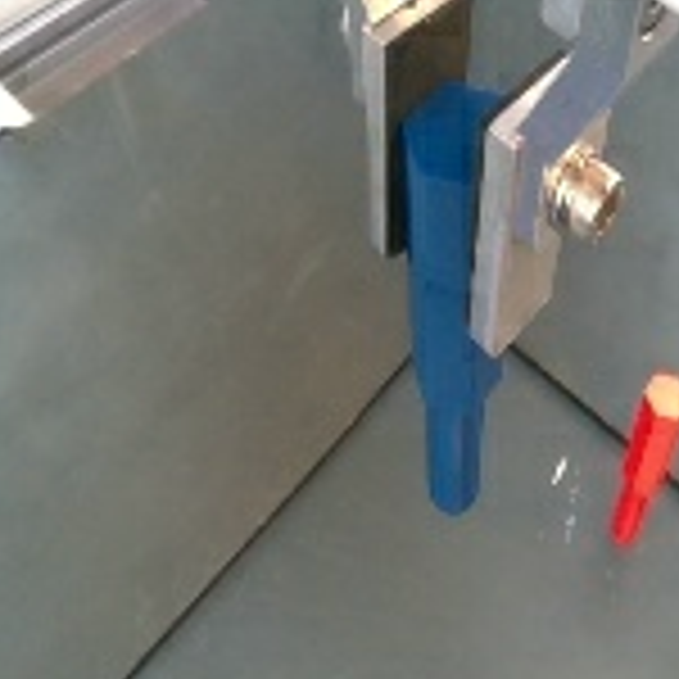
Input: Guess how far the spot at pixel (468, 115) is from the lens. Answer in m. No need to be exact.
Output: 0.14
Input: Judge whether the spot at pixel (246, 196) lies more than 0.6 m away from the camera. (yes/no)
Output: No
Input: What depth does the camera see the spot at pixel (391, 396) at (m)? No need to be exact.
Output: 0.48
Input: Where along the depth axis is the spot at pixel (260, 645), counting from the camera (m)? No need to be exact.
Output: 0.40
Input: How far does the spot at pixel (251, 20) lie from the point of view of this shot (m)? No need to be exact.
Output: 0.44
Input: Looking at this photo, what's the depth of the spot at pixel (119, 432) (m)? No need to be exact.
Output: 0.39
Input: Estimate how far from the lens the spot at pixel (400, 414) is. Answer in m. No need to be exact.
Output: 0.47
